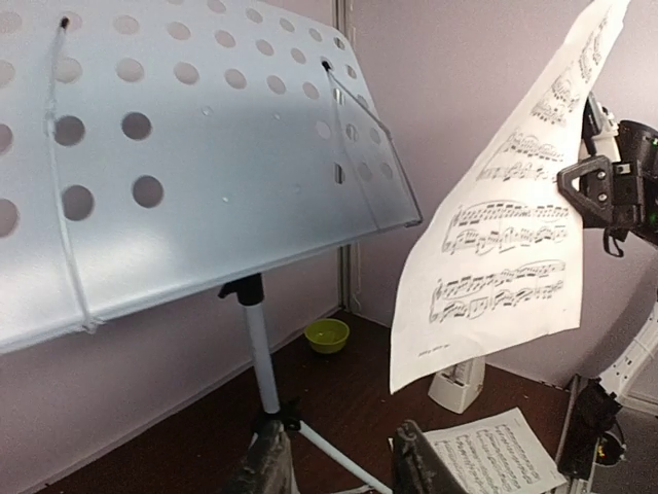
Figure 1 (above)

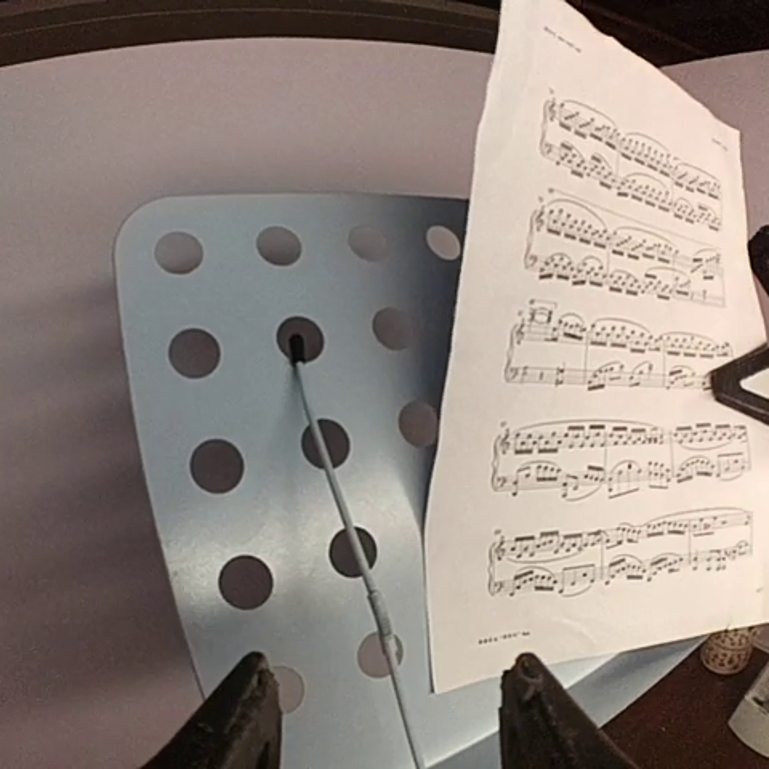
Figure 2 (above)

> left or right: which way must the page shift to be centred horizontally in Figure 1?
left
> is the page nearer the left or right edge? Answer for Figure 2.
right
